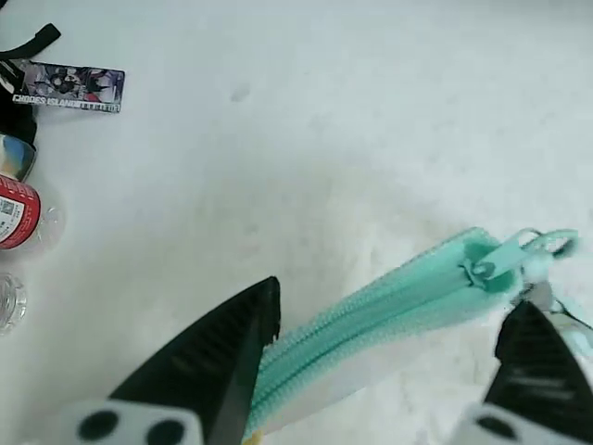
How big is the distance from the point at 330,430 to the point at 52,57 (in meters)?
0.514

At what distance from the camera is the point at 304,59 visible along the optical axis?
1.381ft

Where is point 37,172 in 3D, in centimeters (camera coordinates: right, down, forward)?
(-29.1, -5.4, 45.4)

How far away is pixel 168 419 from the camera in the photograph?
0.075 metres

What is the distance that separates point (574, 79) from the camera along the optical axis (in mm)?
353

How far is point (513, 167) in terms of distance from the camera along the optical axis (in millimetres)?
344

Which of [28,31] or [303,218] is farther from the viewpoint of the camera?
[28,31]

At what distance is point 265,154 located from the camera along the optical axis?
0.400 meters

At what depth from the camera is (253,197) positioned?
1.278ft

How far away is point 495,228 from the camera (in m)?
0.333

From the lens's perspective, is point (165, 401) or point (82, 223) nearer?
point (165, 401)

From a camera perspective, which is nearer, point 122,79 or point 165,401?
point 165,401

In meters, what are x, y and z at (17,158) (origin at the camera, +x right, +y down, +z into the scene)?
(-0.296, -0.065, 0.428)

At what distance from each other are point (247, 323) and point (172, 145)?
14.05 inches

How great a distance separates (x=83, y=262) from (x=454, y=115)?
0.374 metres

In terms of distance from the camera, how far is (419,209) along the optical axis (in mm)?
351

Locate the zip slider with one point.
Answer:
(482, 269)

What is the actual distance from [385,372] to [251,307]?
9.43 inches
